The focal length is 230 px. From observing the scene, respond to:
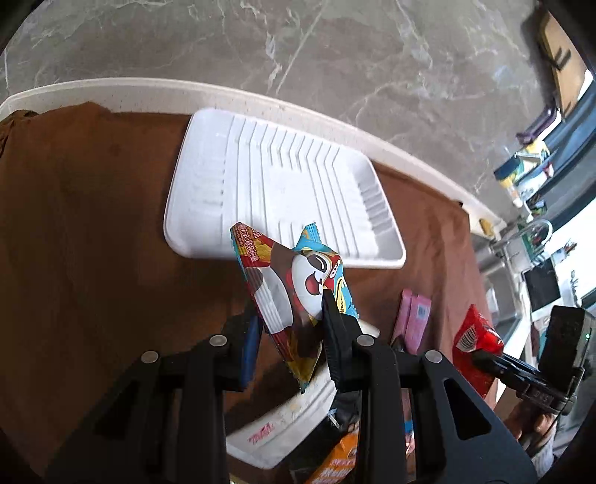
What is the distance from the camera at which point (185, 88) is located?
0.25 metres

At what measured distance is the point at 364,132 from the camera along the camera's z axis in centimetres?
37.4

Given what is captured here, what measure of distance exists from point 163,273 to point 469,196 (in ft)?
2.96

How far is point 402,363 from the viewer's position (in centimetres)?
6.7

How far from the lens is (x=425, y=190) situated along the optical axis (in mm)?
539

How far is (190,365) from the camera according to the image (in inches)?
2.47

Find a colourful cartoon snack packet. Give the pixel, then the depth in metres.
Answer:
(294, 283), 0.112 metres

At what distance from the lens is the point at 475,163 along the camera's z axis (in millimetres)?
490

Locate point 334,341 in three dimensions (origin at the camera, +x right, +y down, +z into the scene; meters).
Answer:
(0.016, 0.038, 0.082)

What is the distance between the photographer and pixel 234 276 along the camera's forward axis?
0.744 ft

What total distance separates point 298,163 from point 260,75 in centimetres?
15.6

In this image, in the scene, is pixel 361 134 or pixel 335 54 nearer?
pixel 335 54

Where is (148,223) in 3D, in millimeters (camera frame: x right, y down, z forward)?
(-145, -19, 200)

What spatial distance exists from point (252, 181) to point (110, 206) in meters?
0.18

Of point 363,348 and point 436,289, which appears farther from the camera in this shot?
point 436,289

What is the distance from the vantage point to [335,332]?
3.36 inches

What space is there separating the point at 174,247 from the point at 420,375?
0.19 metres

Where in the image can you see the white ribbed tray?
(283, 182)

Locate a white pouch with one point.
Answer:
(291, 421)

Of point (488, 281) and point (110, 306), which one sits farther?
point (488, 281)
